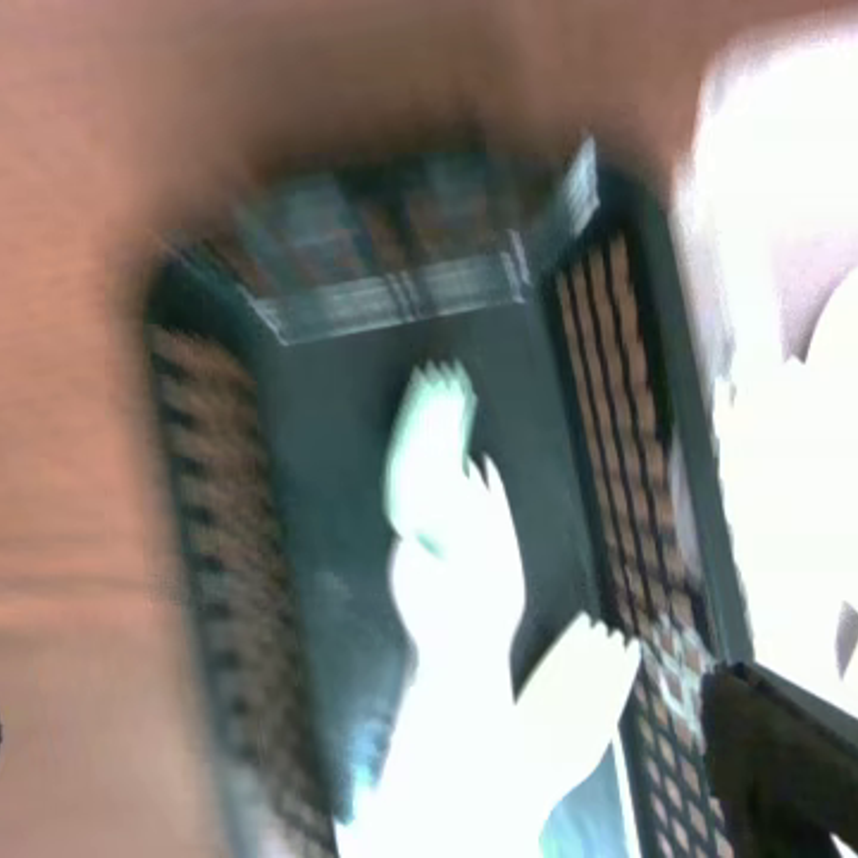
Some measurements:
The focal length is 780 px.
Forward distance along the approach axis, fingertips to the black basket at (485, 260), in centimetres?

17.8

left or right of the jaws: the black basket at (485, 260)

right

